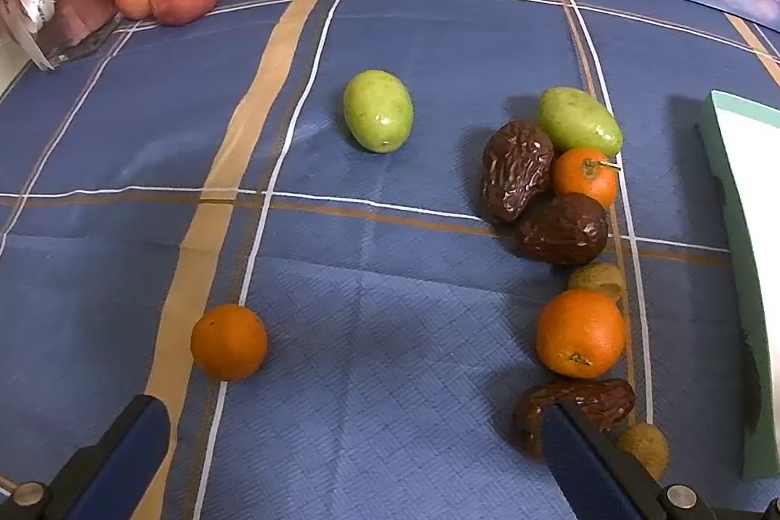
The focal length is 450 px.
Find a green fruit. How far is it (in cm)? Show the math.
Position in the image: (378, 110)
Edge pixels: (342, 111), (413, 111)
Span in pixels = 413 - 342 = 71 px
Physical span ≈ 3.9 cm
Depth = focal length · physical span / span in pixels = 450 · 3.9 / 71 = 24.7 cm
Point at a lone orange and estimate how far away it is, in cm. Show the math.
Position in the image: (229, 342)
Edge pixels: (229, 303), (229, 381)
Span in pixels = 381 - 303 = 78 px
Physical span ≈ 3.4 cm
Depth = focal length · physical span / span in pixels = 450 · 3.4 / 78 = 19.6 cm
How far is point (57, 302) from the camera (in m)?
0.24
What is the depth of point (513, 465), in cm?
16.4
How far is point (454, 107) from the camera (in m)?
0.26
